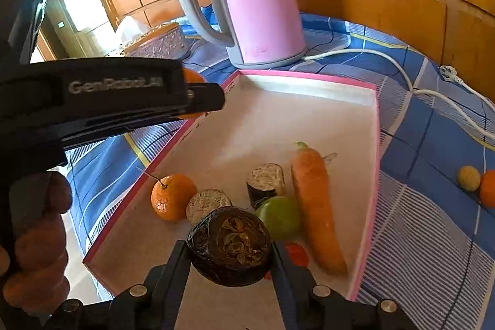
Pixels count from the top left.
Input: For a person standing opposite the camera and facing it, which side of the dark round fruit near (230,246) is the carrot on from their point of view, right or left?
Output: Left.
Input: Which side of the carrot, left or right from the camera's view, can a gripper come in from sideways with no risk of bumping the dark round fruit near (230,246)?
Output: Right.
